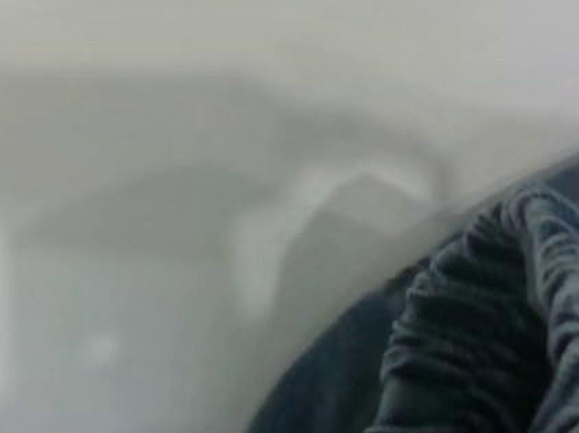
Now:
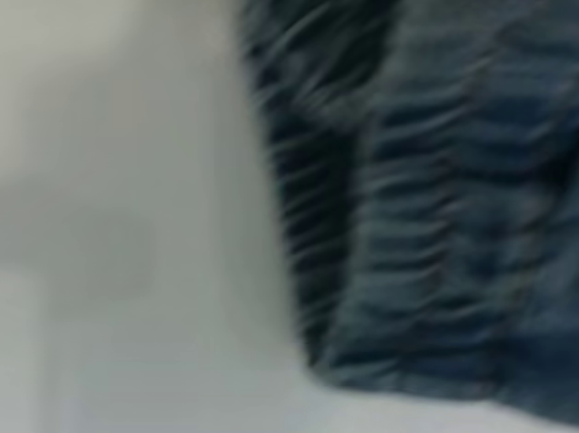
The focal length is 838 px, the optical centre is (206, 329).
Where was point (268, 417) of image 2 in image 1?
out of view
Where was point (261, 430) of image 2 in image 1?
out of view
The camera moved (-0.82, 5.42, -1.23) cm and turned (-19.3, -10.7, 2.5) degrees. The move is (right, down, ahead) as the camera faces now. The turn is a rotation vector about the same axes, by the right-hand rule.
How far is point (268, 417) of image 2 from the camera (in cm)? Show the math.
Match in image 1: out of view, so can't triangulate
Depth by eye ≈ 25.3 cm
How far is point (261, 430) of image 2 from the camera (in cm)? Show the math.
Match in image 1: out of view, so can't triangulate
Depth by eye ≈ 25.5 cm
